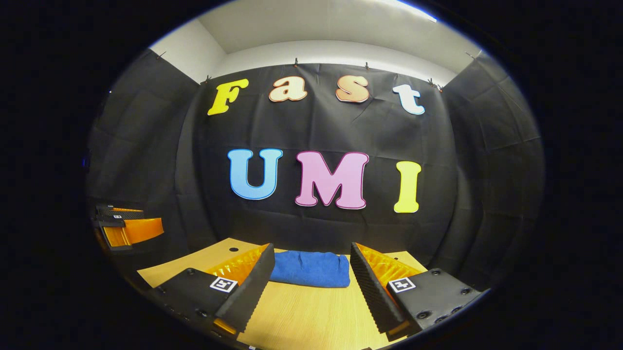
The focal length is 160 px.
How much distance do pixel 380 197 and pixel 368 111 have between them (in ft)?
1.773

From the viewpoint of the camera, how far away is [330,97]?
2.577ft

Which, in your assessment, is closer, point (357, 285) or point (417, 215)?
point (357, 285)

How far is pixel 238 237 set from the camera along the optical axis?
0.832 meters

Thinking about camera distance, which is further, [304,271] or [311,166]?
[311,166]

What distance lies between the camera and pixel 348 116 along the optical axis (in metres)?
0.766

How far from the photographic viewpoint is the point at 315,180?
0.753 m

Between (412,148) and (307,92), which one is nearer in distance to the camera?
(412,148)

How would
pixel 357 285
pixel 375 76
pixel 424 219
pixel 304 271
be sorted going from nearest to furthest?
1. pixel 357 285
2. pixel 304 271
3. pixel 424 219
4. pixel 375 76

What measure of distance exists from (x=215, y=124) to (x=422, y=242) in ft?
5.083

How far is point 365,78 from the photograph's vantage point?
2.568 ft

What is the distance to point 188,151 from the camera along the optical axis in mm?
753

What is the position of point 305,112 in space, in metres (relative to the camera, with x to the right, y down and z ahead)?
(-0.041, -0.422, 0.787)

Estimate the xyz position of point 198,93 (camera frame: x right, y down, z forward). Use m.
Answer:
(-0.907, -0.774, 0.794)

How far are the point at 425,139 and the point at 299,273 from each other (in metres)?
1.036

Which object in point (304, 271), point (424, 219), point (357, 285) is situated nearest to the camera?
point (357, 285)

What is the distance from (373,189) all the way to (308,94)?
0.710 meters

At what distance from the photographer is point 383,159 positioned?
731mm

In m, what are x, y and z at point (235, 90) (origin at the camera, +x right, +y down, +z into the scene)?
(-0.541, -0.702, 0.818)

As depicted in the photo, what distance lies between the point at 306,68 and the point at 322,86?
0.828ft

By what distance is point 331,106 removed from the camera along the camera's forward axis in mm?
778

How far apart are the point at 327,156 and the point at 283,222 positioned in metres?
0.453

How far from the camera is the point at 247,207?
0.799 m
